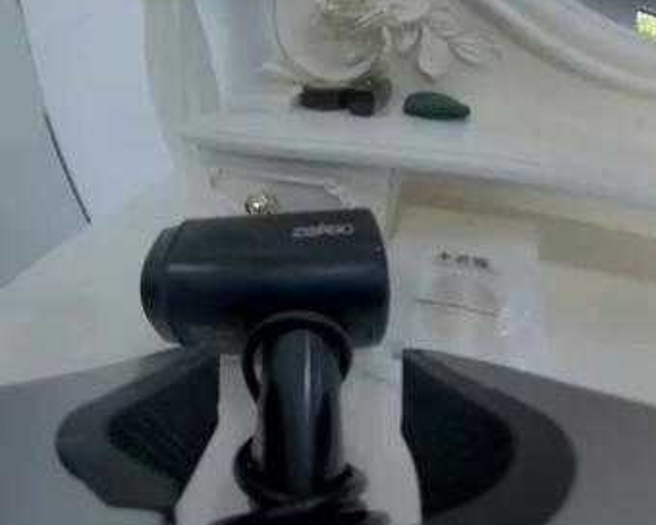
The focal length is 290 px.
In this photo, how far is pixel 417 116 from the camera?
204 millimetres

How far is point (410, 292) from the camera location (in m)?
0.20

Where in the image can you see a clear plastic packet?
[465,280]

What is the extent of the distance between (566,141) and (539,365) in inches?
6.56

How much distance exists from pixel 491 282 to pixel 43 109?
3.696ft

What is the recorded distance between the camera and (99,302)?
0.19m

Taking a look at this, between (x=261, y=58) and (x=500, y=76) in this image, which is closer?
(x=500, y=76)

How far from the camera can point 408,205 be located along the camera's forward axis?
0.27 m

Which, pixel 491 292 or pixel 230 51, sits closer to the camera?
pixel 491 292

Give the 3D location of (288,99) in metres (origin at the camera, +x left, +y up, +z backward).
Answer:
(0.032, 0.134, -0.214)

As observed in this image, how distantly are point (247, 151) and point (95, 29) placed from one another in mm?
572

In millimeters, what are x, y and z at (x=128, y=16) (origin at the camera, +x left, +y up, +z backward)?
(345, 406, -321)

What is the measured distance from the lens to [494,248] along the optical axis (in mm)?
222

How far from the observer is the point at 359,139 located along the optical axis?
17.1cm

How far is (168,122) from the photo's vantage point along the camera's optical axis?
254 millimetres

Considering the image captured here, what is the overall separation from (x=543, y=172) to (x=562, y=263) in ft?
0.34

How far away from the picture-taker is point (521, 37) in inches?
6.53

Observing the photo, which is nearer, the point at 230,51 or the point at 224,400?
the point at 224,400
